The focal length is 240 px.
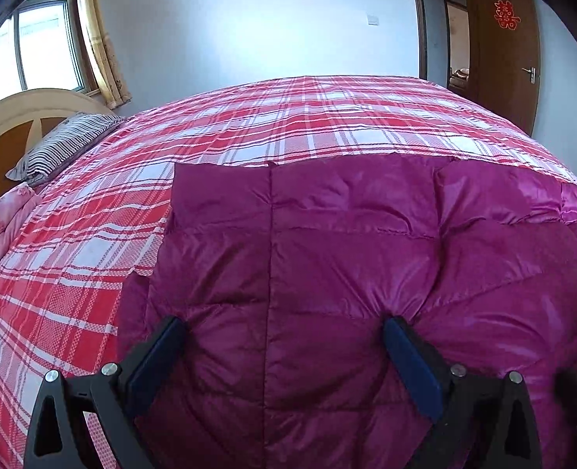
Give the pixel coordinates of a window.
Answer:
(38,45)

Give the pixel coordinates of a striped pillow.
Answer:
(64, 144)

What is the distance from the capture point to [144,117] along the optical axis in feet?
2.855

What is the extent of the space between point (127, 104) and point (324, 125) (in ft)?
6.435

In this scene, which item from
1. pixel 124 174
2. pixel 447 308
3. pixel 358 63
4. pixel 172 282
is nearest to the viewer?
pixel 447 308

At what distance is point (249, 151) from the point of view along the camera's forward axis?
300mm

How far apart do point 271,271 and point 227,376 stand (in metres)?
0.054

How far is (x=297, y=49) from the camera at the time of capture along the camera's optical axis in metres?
1.494

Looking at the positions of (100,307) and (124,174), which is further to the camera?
(124,174)

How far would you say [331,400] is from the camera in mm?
80

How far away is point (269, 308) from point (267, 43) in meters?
2.050

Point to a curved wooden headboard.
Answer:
[2,135]

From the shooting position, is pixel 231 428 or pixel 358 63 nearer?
pixel 231 428

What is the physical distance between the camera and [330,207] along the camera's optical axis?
0.439ft

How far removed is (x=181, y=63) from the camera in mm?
1476

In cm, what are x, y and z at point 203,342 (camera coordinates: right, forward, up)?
(-4.0, 10.1, -5.0)

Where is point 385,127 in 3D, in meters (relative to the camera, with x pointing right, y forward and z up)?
(0.144, 0.313, 0.160)

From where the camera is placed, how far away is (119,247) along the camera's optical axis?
0.197 m

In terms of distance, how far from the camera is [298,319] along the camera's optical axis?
103 mm

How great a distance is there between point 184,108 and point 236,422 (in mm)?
895
